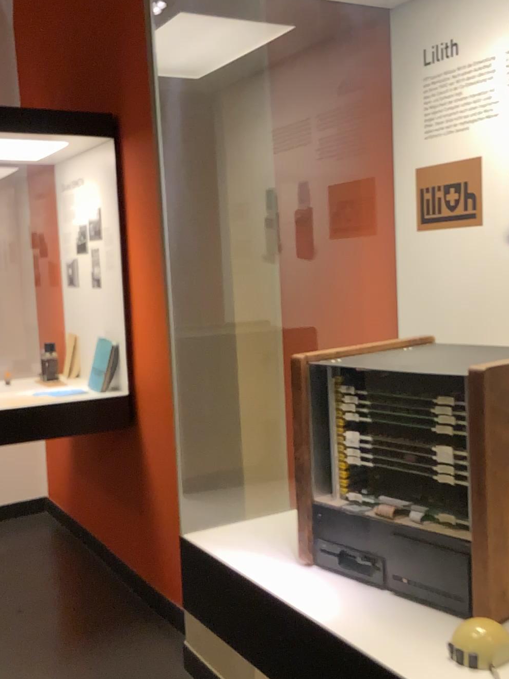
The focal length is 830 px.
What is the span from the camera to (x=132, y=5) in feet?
10.5

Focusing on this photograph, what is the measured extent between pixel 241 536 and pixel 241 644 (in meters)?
0.30

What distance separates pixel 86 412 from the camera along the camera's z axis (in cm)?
354

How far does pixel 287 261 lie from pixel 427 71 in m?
0.65

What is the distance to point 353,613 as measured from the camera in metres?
1.26

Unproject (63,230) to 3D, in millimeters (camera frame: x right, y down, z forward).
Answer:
(-955, -546, 4187)

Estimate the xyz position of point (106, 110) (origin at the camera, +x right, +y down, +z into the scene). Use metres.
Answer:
(-0.63, -0.97, 3.54)

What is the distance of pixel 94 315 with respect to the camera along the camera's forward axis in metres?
3.96

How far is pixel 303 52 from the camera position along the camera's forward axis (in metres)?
2.24

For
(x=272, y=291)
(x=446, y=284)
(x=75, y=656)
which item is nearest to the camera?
(x=446, y=284)

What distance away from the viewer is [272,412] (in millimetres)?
2414

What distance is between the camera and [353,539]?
54.1 inches

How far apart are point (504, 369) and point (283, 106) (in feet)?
4.50

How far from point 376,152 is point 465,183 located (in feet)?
1.05

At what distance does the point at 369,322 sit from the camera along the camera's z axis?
200 cm

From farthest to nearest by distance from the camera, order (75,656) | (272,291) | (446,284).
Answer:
(75,656), (272,291), (446,284)

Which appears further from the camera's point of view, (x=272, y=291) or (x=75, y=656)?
(x=75, y=656)

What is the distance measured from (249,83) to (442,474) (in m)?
1.48

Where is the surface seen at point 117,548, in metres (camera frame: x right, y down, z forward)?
(-0.65, 0.98, 3.96)

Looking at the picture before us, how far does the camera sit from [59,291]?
432 cm

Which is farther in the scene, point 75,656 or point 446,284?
point 75,656

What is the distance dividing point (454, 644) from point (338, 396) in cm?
47
